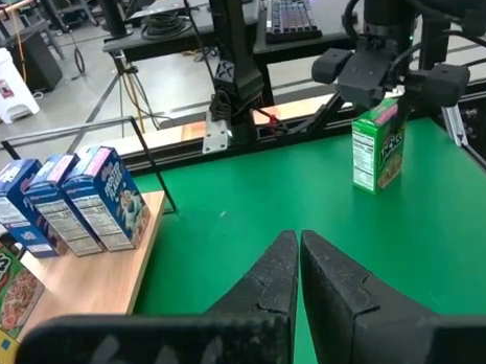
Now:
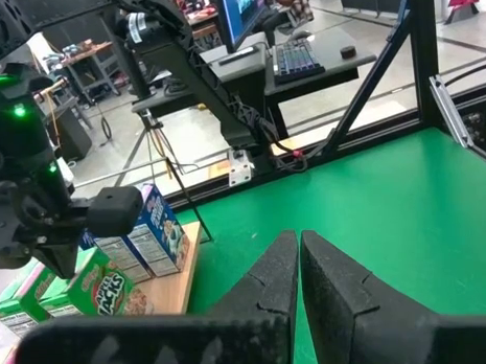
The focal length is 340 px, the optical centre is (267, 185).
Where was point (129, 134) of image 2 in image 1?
[104, 71]
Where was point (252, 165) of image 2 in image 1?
[230, 133]
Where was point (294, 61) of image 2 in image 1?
[289, 19]
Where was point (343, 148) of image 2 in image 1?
[331, 127]
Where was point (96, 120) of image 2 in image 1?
[69, 50]
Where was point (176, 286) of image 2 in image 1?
[129, 263]
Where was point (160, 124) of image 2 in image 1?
[135, 69]
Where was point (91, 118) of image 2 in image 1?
[63, 47]
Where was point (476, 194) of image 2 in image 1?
[463, 200]
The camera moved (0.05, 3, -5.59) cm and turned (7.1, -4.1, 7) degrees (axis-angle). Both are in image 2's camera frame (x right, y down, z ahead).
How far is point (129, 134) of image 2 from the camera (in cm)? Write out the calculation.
Same point in image 1: (104, 71)
Lens distortion: small
Without the rotation = (104, 71) rotated by (-7.1, 4.1, -7) degrees = (128, 137)
Parallax in y = 137 − 134 = 3 px, too small to triangulate
Depth by eye ≈ 418.4 cm
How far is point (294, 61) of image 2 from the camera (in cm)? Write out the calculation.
Same point in image 1: (289, 19)
Lens distortion: small
Without the rotation = (289, 19) rotated by (-7.1, 4.1, -7) degrees = (295, 65)
Parallax in y = 65 − 61 = 4 px, too small to triangulate
Depth by eye ≈ 112.2 cm
